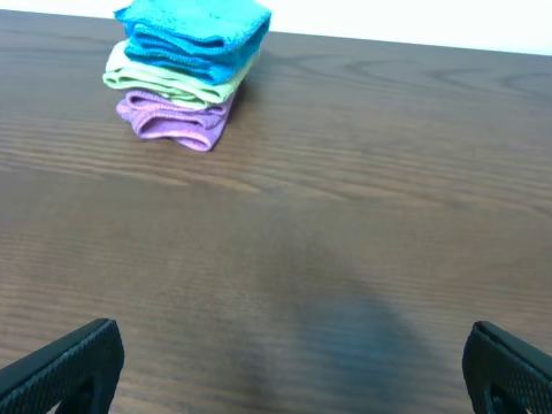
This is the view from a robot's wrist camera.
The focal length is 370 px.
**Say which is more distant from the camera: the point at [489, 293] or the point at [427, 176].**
It would be the point at [427, 176].

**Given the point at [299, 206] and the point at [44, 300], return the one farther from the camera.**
I think the point at [299, 206].

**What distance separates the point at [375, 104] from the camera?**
About 425 millimeters.

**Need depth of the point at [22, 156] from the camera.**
343 millimeters or so.

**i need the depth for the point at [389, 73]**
I'd estimate 481 millimeters.

